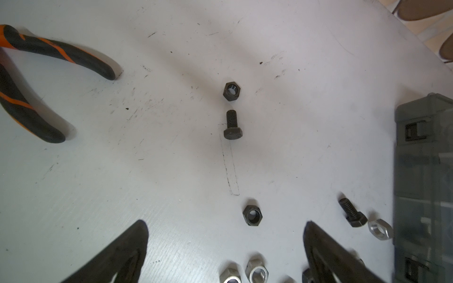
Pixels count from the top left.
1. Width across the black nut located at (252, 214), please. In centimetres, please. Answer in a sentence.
Edge to edge, the black nut located at (252, 214) spans 2.4 centimetres.
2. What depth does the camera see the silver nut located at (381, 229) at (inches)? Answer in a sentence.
The camera sees the silver nut located at (381, 229) at a depth of 8.8 inches.
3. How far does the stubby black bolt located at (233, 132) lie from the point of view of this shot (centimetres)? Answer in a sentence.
Relative to the camera, the stubby black bolt located at (233, 132) sits at a depth of 19.2 centimetres.
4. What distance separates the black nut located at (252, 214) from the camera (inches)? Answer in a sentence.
From the lens, the black nut located at (252, 214) is about 7.9 inches away.
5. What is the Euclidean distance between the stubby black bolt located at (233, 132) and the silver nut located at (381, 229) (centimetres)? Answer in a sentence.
The distance separating the stubby black bolt located at (233, 132) and the silver nut located at (381, 229) is roughly 24.9 centimetres.
